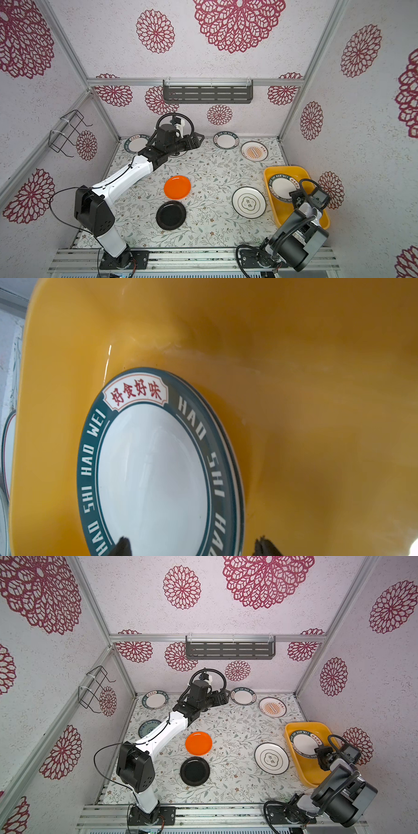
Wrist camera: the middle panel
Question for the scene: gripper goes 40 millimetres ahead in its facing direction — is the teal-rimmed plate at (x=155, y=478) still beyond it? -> yes
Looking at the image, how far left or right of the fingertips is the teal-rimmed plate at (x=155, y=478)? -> 1.2 inches left
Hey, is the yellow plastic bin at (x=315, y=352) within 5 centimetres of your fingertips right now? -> no
